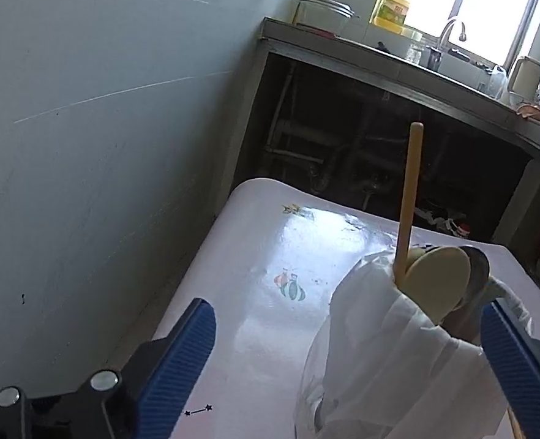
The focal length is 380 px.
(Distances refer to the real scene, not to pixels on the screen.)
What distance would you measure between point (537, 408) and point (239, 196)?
22.96 inches

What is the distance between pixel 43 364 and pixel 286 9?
55.62 inches

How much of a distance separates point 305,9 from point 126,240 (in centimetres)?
115.9

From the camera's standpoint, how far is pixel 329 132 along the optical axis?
169.7cm

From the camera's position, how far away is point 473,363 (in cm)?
15.2

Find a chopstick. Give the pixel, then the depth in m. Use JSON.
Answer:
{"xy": [409, 197], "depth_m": 0.199}

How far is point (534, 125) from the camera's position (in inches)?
37.05

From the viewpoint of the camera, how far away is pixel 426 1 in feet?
4.98

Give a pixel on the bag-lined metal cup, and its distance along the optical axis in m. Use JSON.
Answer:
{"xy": [386, 398], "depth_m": 0.169}

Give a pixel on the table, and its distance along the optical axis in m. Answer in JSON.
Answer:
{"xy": [251, 285], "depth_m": 0.428}

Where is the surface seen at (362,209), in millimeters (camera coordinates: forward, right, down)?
(1677, 417, -44)

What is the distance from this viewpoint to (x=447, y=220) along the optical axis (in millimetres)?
1220

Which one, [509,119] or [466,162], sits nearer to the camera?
[509,119]

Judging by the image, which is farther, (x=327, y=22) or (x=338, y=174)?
(x=338, y=174)

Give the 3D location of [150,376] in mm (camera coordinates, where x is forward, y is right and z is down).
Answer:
(81, -30, 37)

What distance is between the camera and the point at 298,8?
4.491 ft

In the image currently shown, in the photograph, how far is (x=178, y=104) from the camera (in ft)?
2.54

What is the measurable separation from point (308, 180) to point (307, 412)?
64.16 inches

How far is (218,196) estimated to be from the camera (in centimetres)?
146.5

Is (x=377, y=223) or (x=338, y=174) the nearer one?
(x=377, y=223)
